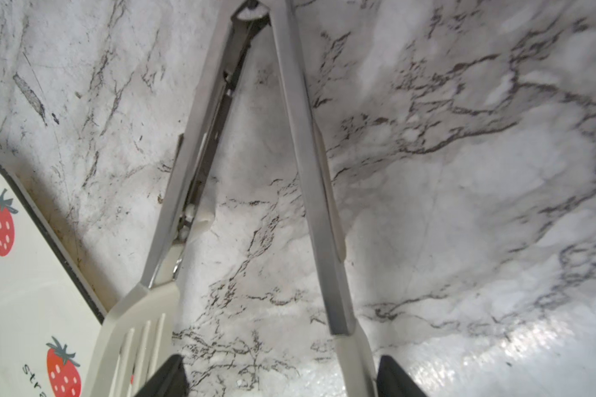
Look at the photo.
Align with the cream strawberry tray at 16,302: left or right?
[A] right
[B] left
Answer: [B]
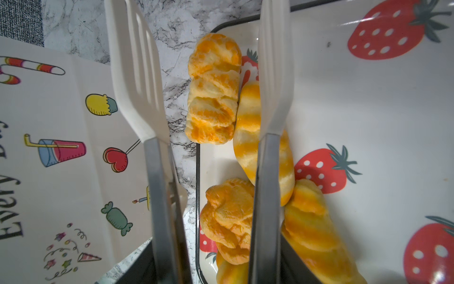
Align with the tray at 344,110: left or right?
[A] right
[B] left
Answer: [A]
